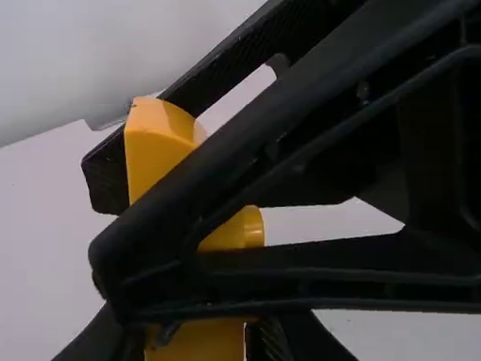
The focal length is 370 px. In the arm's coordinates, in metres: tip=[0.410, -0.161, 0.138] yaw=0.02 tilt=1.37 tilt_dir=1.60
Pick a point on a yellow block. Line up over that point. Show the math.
Yellow block: pixel (163, 133)
Spot straight below the gripper: (203, 271)
Error right in the image ≈ -0.006 m
Error up in the image ≈ -0.004 m
Image right, in the arm's axes = (cos(yaw), sin(yaw)) = (cos(0.02), sin(0.02)) = (1.000, 0.020)
Image up, in the arm's axes = (-sin(yaw), cos(yaw)) = (-0.020, 1.000)
Move = error right × image right + error up × image up = -0.006 × (1.000, 0.020) + (-0.004) × (-0.020, 1.000) = (-0.006, -0.004) m
Goal = tip + move = (0.410, -0.161) + (-0.006, -0.004) = (0.404, -0.165) m
Distance to move = √((-0.006)² + (-0.004)²) = 0.007 m
Already lined up (within 0.02 m)? 0.007 < 0.02, so yes
